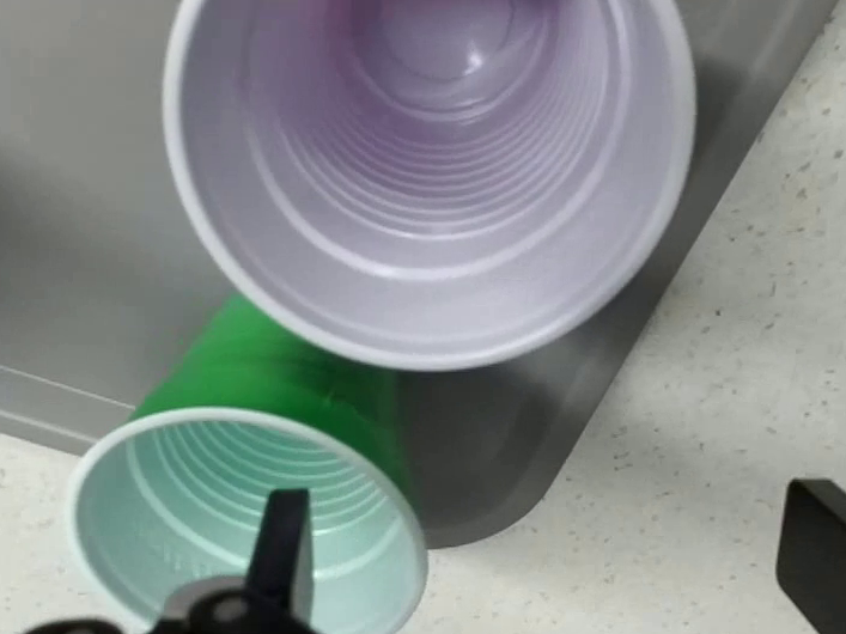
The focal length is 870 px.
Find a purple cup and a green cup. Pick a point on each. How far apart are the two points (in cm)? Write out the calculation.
Purple cup: at (430, 147), depth ~ 24.7 cm
Green cup: at (265, 416), depth ~ 19.4 cm
Gap in the image plane ~ 8.6 cm
Depth gap = 24.7 - 19.4 = 5.3 cm
Total distance = sqrt(gap in the image plane**2 + depth gap**2) = sqrt(8.6**2 + 5.3**2) = 10.1 cm
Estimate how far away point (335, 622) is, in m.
0.250
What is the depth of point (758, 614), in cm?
38.8
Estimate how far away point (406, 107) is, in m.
0.265
